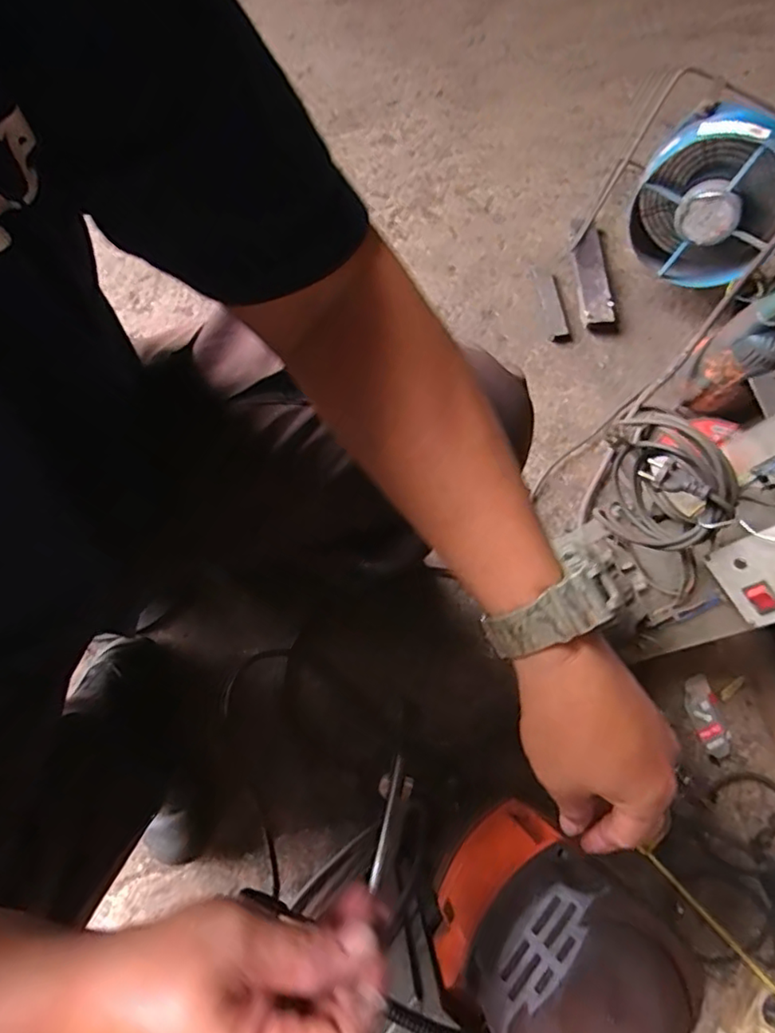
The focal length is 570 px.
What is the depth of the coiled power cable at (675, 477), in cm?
63.2
